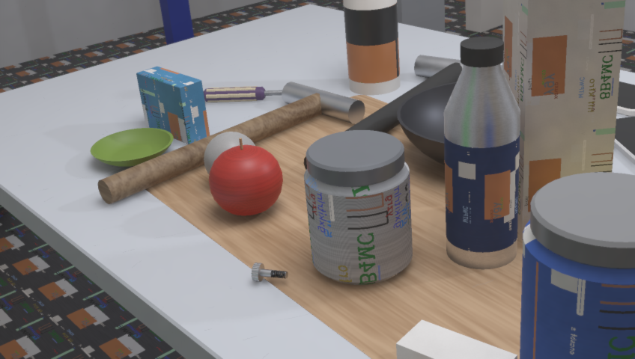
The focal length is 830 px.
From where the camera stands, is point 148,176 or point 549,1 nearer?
point 549,1

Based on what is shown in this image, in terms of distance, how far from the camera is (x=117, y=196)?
0.777 metres

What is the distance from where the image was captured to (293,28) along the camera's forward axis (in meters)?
1.287

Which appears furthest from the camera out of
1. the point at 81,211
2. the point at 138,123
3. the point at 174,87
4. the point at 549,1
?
the point at 138,123

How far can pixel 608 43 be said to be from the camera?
1.953 ft

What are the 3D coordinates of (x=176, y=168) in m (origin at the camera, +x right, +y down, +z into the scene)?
(-0.138, -0.011, 0.814)

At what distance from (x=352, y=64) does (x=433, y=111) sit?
171 mm

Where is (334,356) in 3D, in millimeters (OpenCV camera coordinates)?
(11, 118, 552)

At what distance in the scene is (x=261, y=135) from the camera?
2.891 feet

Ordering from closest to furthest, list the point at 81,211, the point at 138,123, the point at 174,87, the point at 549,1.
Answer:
the point at 549,1 < the point at 81,211 < the point at 174,87 < the point at 138,123

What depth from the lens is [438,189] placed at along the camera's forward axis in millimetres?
756

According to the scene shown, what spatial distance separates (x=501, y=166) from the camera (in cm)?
59.4

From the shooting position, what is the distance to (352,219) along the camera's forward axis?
59.5 cm

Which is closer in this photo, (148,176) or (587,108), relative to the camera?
(587,108)

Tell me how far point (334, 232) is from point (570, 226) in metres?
0.229

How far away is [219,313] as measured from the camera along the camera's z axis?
23.92 inches

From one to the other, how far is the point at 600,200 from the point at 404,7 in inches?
78.66

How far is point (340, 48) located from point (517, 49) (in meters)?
0.570

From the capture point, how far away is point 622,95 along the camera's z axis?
0.903 m

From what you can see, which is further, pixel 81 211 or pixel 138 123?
pixel 138 123

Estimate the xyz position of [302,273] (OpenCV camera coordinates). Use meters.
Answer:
(-0.012, 0.073, 0.647)

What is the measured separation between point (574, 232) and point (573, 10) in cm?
24.2

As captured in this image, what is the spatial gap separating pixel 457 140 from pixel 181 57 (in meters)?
0.687
